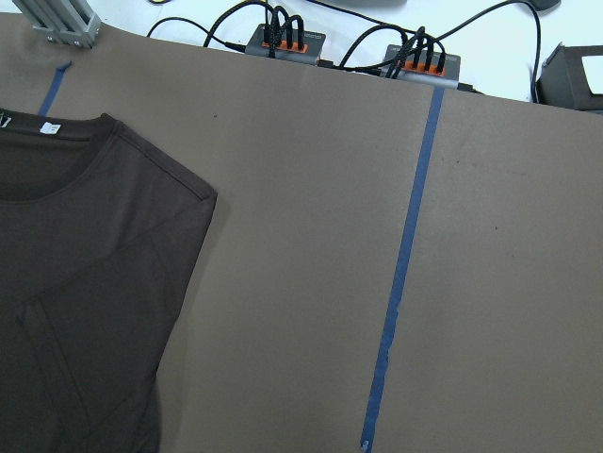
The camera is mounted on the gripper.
Guess how far pixel x=370, y=102 is from the lens. Report lengths in centimetres. 44.3
Guess how far pixel x=337, y=138 is from the lens. Report lengths in centimetres. 43.4
Guess how far pixel x=270, y=242 is from the lens. Report lengths in centimetres. 40.8
Guess how far pixel x=75, y=51 is from the lens. Report lengths in centimetres. 48.3
